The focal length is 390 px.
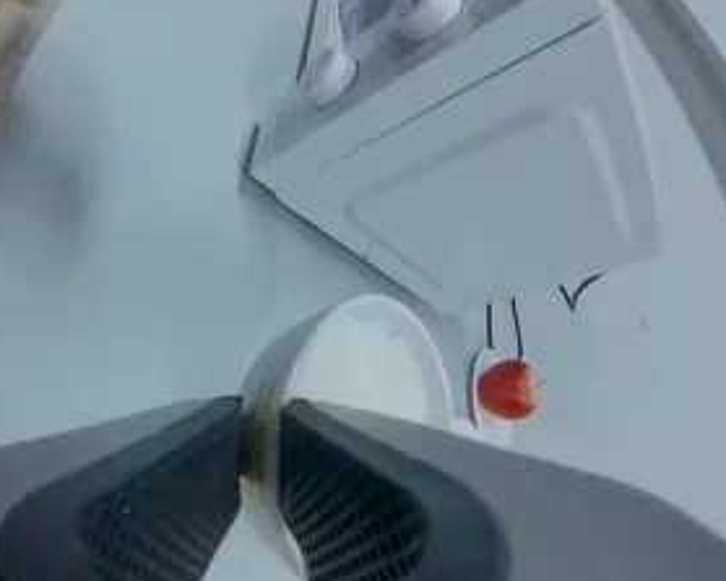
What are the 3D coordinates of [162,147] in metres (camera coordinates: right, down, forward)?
(-0.135, -0.095, 0.230)

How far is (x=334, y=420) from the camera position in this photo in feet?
0.349

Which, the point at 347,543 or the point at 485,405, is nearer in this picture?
the point at 347,543

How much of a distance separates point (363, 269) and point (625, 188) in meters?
0.234

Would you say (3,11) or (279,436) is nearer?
(279,436)

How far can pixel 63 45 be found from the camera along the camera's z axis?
0.173m

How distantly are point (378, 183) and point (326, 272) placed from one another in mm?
107

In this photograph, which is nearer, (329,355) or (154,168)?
(329,355)

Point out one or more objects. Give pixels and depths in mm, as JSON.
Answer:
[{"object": "white bowl", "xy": [357, 358], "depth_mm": 159}]

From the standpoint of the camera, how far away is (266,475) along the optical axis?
0.372 ft

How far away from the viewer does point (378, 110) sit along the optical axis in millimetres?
210

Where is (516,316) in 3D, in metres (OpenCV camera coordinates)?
(0.307, 0.056, 0.800)

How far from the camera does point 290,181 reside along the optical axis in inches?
10.60

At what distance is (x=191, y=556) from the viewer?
86mm

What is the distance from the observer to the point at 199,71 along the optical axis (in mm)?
267

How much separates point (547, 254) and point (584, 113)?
6.23 inches

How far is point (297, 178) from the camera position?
267mm

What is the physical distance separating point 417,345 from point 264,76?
0.989 feet
